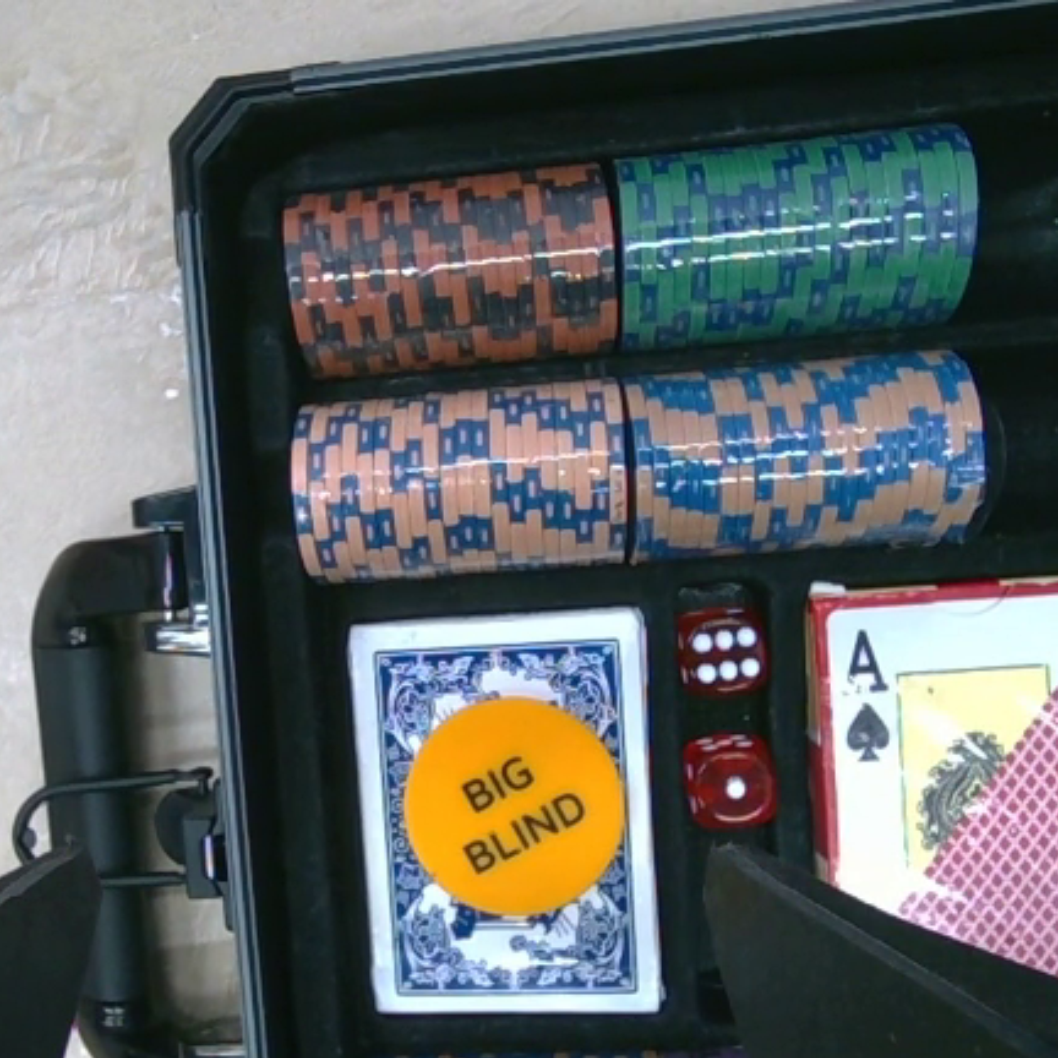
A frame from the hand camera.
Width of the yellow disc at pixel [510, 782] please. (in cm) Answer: Just about 4.8cm.
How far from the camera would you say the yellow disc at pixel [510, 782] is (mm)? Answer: The camera is 236mm from the yellow disc at pixel [510, 782].
